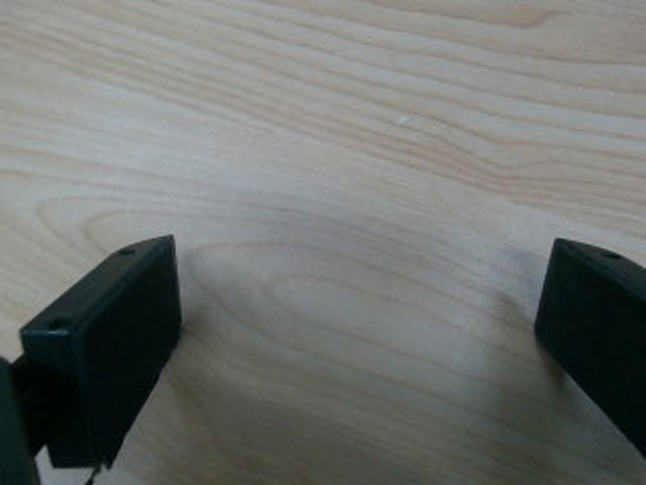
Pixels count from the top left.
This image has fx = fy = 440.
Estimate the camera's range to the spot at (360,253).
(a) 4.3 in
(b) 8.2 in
(a)
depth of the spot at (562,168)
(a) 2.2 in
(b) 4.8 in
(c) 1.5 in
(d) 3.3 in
(b)
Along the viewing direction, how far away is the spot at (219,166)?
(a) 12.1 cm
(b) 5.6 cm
(a)
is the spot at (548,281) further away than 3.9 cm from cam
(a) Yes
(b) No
(a)
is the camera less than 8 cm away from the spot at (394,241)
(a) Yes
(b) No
(b)
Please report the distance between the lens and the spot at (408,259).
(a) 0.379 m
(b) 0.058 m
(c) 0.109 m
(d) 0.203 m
(c)
